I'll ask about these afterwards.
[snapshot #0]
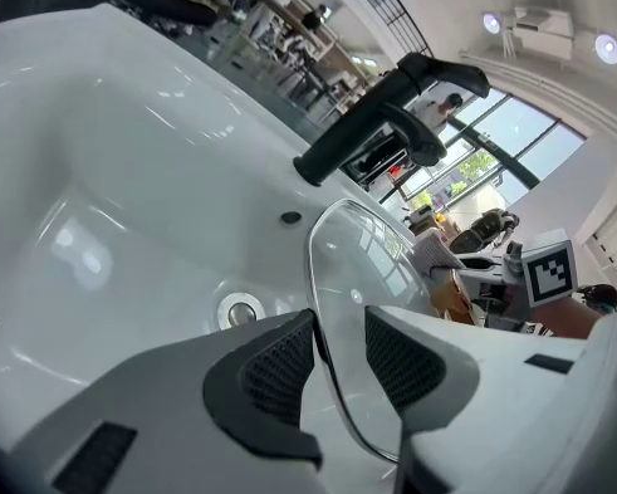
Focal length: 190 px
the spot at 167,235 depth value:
9.3cm.
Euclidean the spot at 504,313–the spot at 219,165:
35.2cm.
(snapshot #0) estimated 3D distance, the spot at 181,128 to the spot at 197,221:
8.1cm.
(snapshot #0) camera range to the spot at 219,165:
13.4cm.
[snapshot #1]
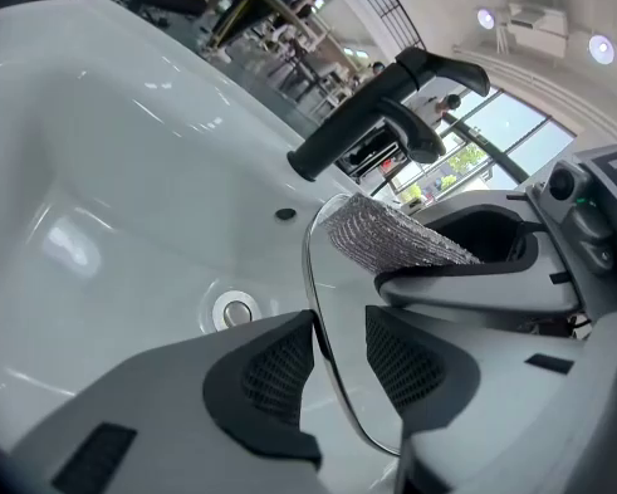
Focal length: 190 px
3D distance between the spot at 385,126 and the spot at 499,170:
308.8cm.
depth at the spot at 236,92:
16.6cm.
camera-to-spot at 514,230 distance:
7.4cm.
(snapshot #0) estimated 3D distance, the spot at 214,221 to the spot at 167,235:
3.0cm.
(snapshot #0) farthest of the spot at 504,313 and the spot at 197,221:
The spot at 504,313.
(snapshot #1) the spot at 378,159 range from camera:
190.6cm.
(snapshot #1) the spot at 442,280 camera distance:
7.5cm.
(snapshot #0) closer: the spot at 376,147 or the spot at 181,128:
The spot at 181,128.
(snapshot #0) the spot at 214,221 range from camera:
11.6cm.
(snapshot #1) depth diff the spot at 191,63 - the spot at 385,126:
-144.1cm.
